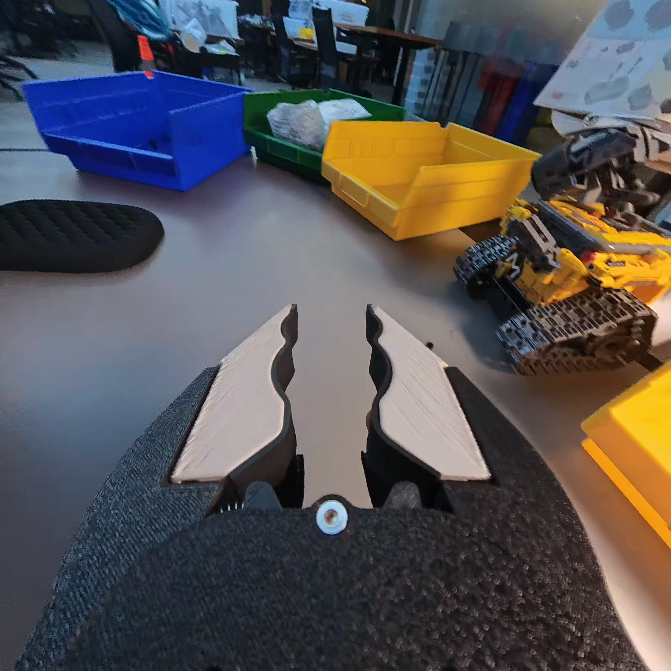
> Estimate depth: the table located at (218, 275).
That's 31.2 cm.
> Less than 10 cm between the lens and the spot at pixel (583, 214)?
no
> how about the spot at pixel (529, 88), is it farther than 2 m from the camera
yes
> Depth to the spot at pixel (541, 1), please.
Close to 314.2 cm.
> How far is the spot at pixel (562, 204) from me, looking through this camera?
It's roughly 25.2 cm from the lens.
